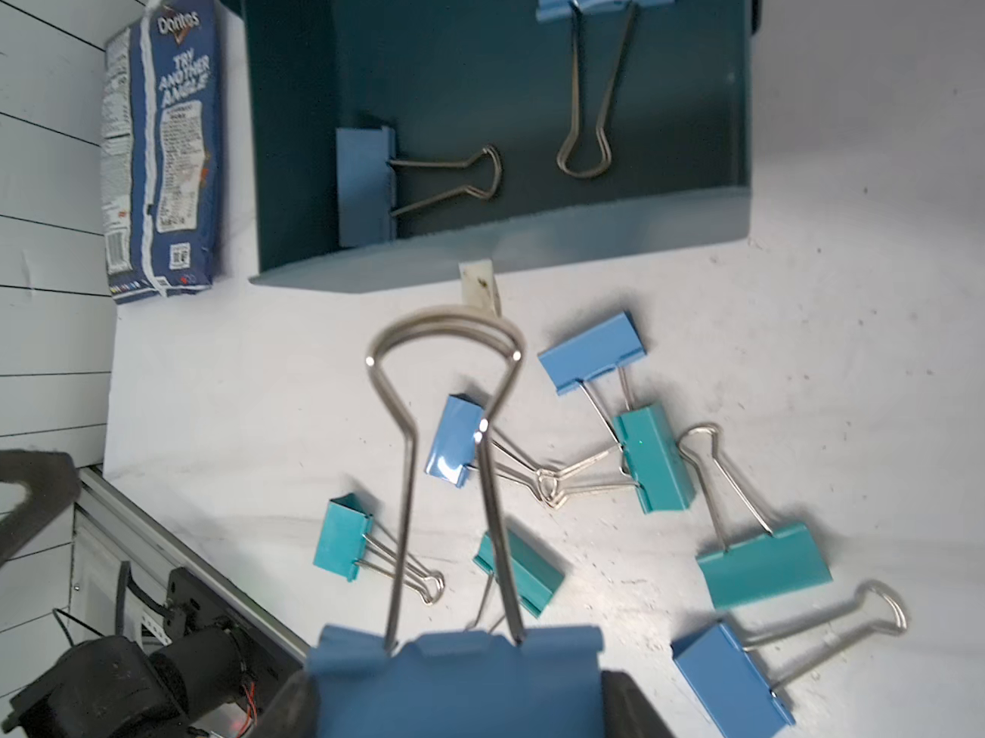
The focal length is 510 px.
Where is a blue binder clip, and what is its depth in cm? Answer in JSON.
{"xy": [725, 677], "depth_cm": 24.5}
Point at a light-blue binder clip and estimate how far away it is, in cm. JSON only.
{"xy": [599, 352], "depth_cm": 26.8}
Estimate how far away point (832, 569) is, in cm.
23.2
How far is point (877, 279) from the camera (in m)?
0.22
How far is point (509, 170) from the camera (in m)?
0.22
